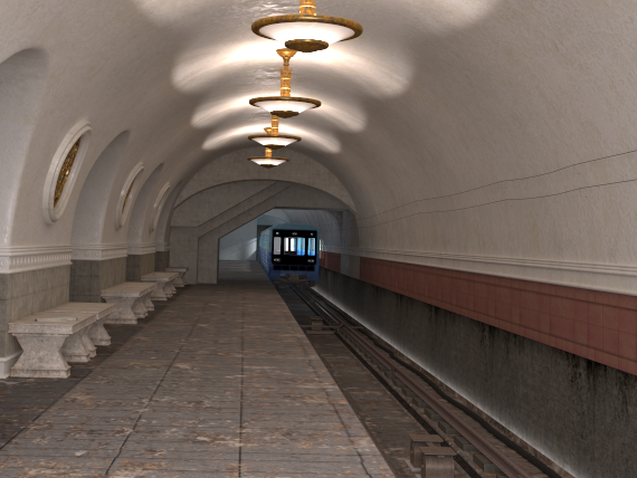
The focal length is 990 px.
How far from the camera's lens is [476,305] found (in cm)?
1450

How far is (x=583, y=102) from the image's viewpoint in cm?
880

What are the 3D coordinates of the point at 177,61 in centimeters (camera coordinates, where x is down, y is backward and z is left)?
(-224, -1236, 179)

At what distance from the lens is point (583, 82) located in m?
8.54

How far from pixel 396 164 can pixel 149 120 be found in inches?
228

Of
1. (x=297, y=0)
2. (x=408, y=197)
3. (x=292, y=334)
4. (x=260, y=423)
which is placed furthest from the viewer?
(x=408, y=197)

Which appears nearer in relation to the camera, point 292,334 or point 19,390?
point 19,390

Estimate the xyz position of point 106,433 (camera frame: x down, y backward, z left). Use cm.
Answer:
(133, -686, 145)

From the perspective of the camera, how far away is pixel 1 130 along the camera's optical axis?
9007mm

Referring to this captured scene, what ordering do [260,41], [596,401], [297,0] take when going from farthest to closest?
1. [260,41]
2. [297,0]
3. [596,401]

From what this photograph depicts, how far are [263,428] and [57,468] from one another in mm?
1832

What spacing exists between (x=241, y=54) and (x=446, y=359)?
6.59 m

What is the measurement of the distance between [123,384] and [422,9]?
4.74 m

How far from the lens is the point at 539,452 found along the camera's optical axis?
11.5m

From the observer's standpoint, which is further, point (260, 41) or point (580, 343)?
point (260, 41)

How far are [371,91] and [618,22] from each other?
7.99 meters

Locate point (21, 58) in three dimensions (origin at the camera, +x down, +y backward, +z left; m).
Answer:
(-1.52, -8.19, 2.50)

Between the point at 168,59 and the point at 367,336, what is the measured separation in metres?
14.8

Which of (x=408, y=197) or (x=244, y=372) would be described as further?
(x=408, y=197)

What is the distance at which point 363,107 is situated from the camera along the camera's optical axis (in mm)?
16726

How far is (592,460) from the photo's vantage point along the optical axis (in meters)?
9.99

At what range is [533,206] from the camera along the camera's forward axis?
11428 millimetres

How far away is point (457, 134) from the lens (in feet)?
44.0
